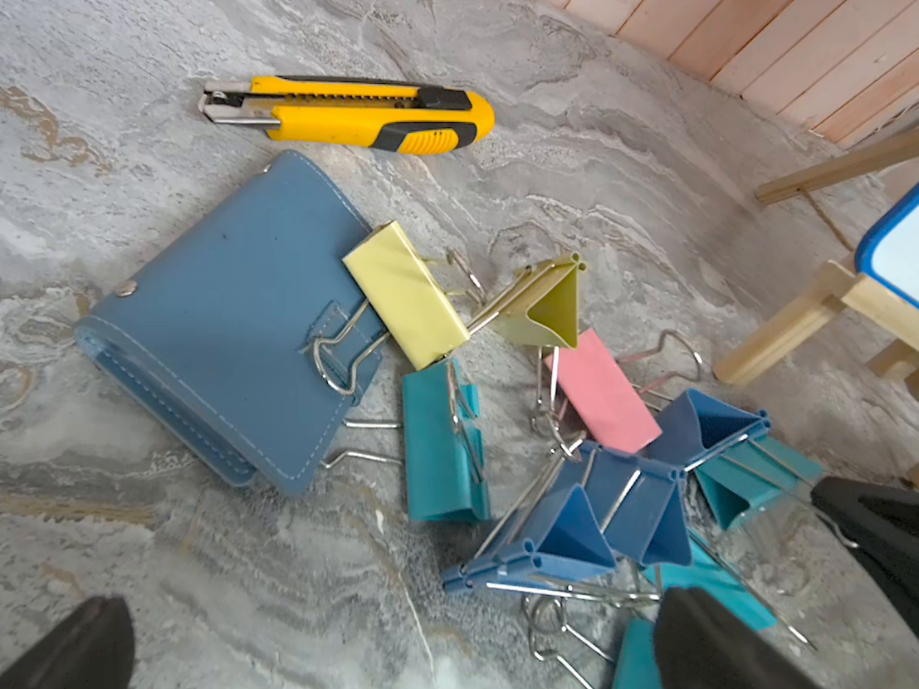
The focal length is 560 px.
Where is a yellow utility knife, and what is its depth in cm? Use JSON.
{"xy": [411, 119], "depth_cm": 26.4}
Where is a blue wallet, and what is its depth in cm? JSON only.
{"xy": [206, 336], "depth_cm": 16.9}
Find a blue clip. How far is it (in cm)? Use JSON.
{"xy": [444, 454], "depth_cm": 19.3}
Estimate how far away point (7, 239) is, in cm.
17.7
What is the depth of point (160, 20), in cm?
24.4
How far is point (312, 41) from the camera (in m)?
0.284
